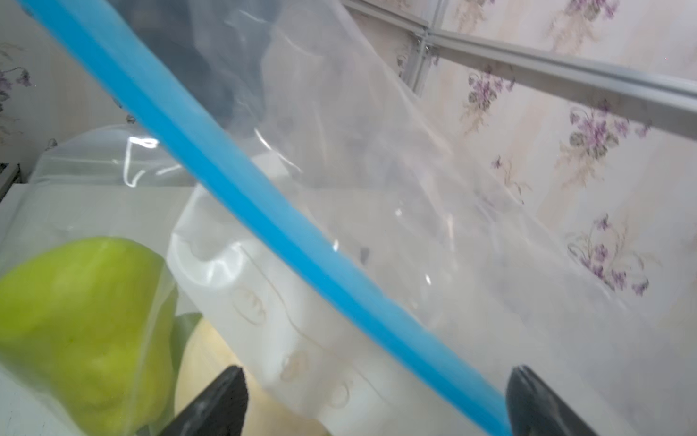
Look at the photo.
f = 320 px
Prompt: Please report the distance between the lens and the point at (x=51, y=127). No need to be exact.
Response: 537mm

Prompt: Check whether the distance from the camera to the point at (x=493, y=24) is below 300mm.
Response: No

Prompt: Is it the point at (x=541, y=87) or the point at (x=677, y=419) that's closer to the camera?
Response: The point at (x=677, y=419)

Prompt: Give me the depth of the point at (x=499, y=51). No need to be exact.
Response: 593mm

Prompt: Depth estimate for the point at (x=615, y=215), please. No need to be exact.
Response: 471mm

